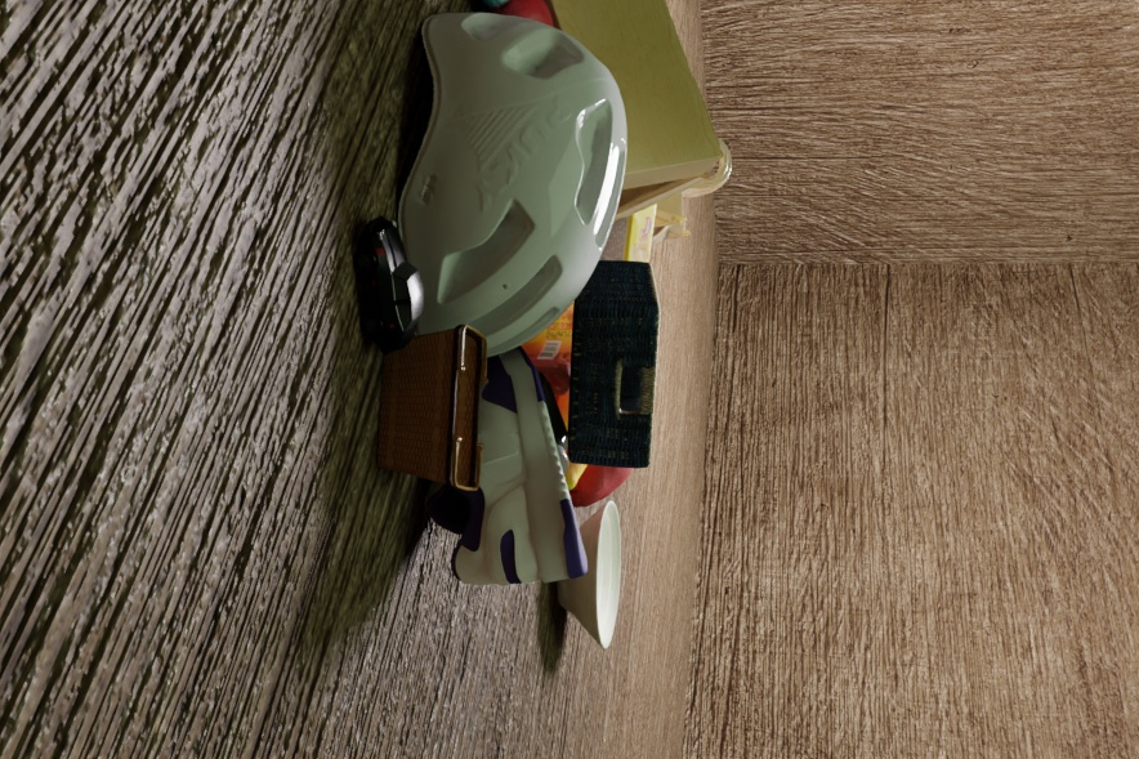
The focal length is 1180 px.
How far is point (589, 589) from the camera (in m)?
1.411
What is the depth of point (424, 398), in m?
0.808
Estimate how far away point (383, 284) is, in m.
0.775
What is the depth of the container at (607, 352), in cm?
105.3
